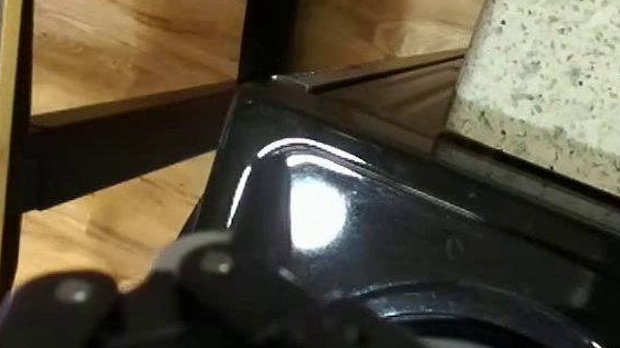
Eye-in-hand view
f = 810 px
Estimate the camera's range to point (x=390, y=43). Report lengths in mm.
It's roughly 1321 mm from the lens.
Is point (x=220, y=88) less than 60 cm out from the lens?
No.
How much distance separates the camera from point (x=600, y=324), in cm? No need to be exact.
Roughly 37 cm from the viewpoint.
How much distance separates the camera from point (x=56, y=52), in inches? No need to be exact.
60 in from the camera.
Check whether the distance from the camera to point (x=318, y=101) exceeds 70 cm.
No.
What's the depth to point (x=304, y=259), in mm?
Somewhere near 417 mm.
